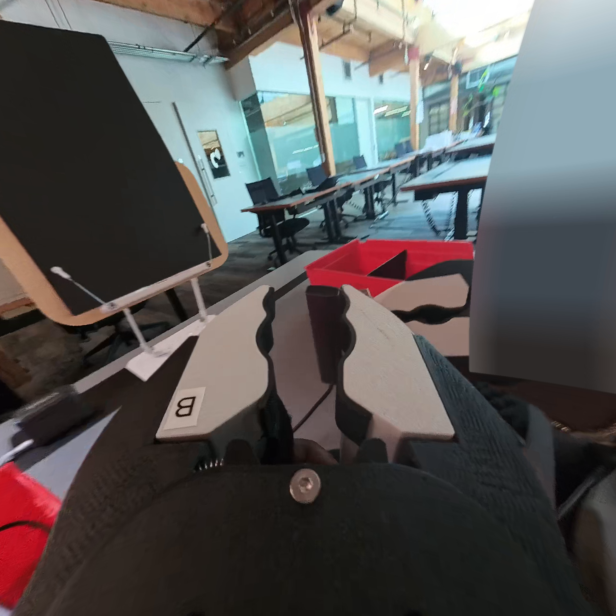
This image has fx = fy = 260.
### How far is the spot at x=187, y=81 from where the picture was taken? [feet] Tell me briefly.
Around 14.3 ft.

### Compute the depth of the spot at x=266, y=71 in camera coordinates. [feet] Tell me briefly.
I'd say 15.8 ft.

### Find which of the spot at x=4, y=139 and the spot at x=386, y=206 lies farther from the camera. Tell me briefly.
Farther: the spot at x=386, y=206

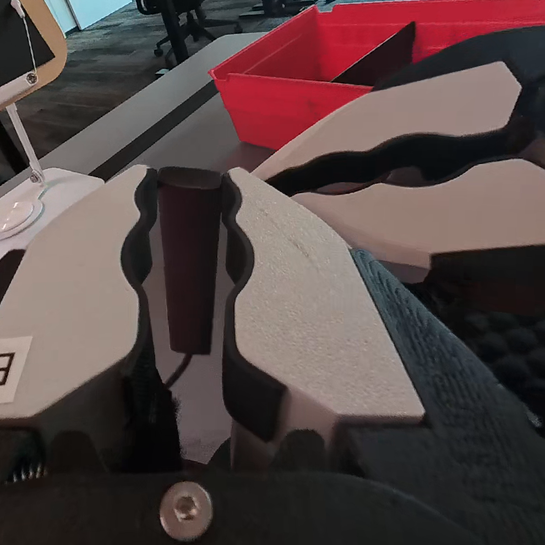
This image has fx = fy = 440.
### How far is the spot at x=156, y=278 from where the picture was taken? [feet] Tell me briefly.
Around 1.4 ft.

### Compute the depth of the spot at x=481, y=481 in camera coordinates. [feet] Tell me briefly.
I'd say 0.2 ft.

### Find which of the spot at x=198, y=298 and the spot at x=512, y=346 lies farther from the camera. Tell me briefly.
Farther: the spot at x=512, y=346

